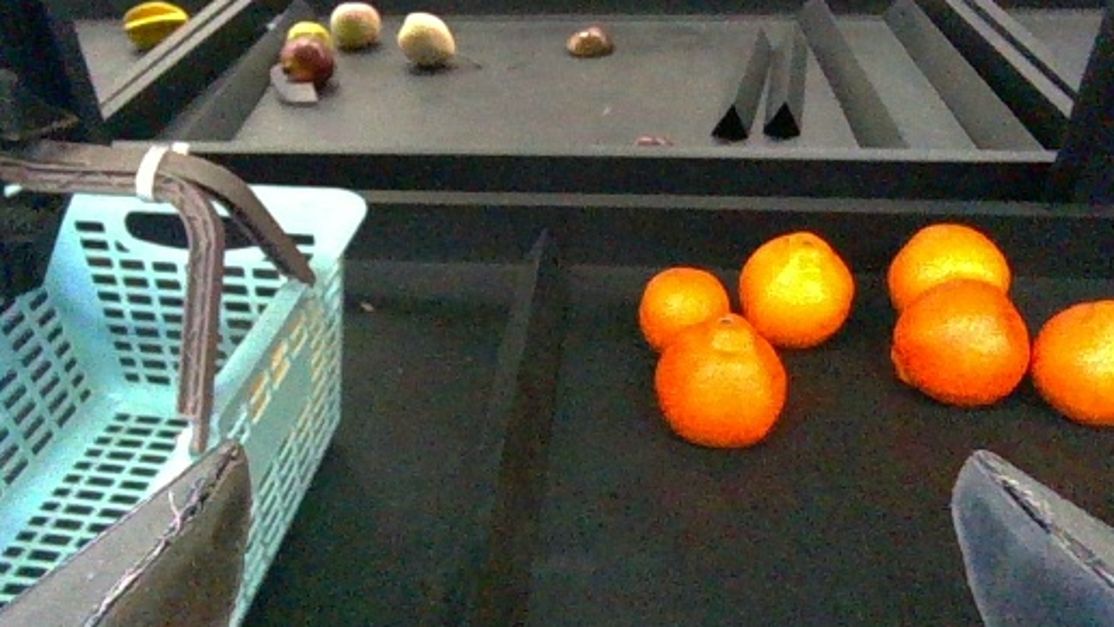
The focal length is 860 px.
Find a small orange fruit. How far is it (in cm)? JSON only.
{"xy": [1104, 362], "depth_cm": 61.6}
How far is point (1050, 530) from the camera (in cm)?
8.4
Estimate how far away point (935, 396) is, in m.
0.673
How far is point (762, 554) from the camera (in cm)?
57.2
